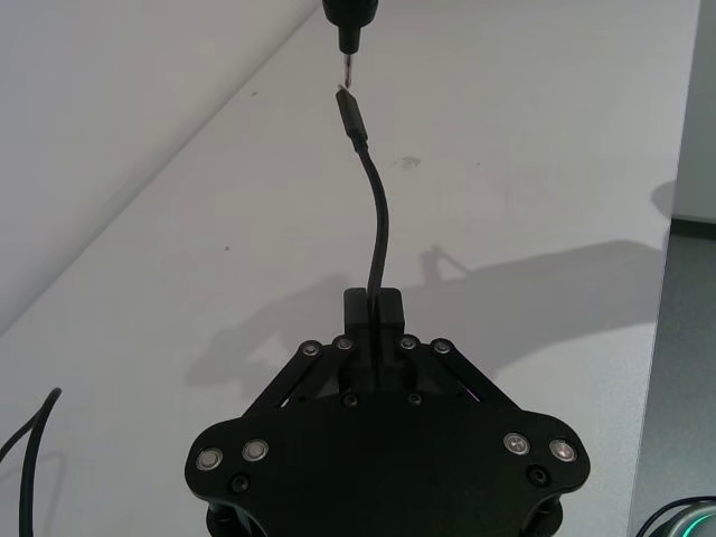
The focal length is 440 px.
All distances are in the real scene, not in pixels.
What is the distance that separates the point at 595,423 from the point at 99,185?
0.52m

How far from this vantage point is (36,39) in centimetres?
39.9

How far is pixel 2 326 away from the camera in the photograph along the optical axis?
40.1cm

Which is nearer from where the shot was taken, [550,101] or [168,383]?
[168,383]

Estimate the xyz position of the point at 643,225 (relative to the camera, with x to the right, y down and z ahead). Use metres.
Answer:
(0.201, -0.026, 0.310)

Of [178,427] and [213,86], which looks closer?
[178,427]

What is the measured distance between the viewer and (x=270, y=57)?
2.506 feet

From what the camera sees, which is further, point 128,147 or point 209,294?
point 128,147

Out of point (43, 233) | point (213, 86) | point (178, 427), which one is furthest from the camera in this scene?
point (213, 86)

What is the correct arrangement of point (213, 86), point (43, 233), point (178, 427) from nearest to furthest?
1. point (178, 427)
2. point (43, 233)
3. point (213, 86)

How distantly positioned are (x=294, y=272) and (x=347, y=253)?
50 millimetres

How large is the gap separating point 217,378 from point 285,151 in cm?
31.5

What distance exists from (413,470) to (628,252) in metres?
0.27

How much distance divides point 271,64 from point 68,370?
58.4 cm

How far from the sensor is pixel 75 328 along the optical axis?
376 millimetres

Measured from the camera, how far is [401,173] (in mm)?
411

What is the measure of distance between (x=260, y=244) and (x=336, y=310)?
119 mm

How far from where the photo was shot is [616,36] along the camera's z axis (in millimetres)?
511

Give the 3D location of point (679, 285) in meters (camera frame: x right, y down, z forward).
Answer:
(0.774, 0.058, 1.056)

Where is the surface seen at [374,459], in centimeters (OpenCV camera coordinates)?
(0.3, 4.4, 9.9)

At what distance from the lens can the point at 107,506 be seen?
0.880 ft

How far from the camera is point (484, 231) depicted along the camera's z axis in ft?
1.12

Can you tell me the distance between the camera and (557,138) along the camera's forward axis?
15.90 inches
